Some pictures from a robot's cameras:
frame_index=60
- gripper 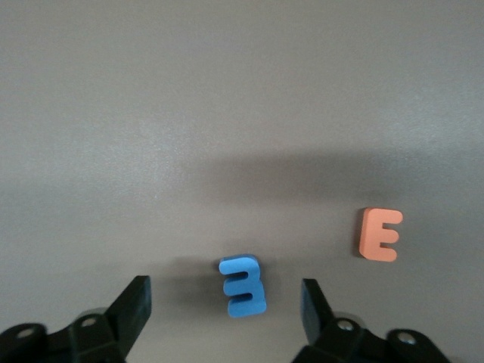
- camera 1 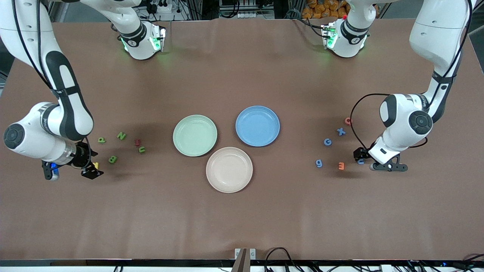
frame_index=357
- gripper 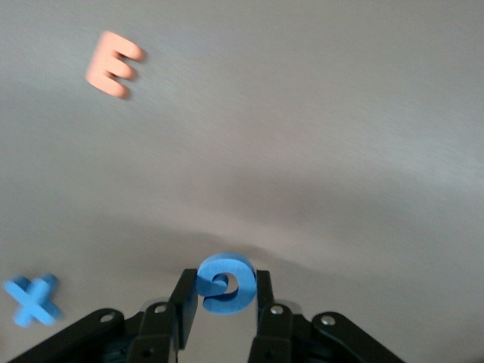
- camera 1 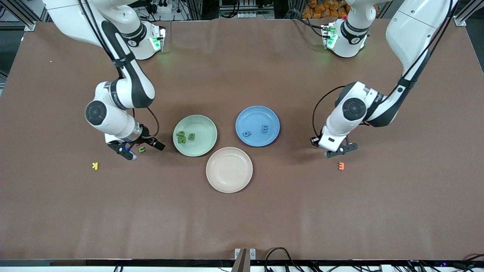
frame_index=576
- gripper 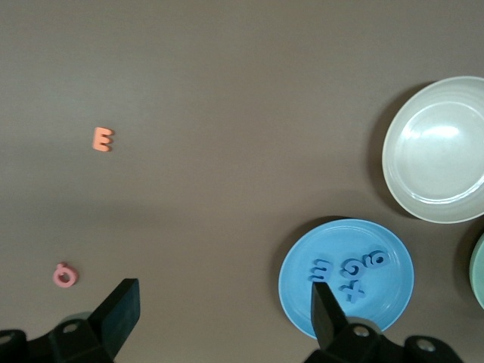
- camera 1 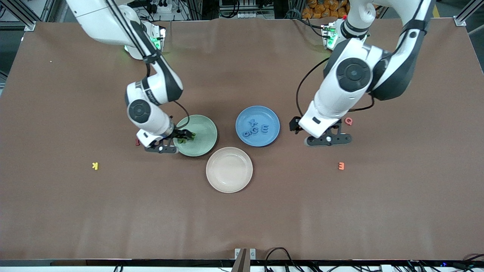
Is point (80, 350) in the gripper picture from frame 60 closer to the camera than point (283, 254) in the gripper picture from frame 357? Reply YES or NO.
YES
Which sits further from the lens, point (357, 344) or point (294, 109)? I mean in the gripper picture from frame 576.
point (294, 109)
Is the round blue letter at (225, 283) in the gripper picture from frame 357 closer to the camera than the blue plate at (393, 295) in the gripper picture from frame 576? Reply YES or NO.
YES
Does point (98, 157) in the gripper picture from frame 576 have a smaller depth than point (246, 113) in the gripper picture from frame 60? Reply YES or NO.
NO
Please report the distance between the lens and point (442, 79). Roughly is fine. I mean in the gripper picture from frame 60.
18 cm
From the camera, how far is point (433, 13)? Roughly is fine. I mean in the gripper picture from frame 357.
16 cm
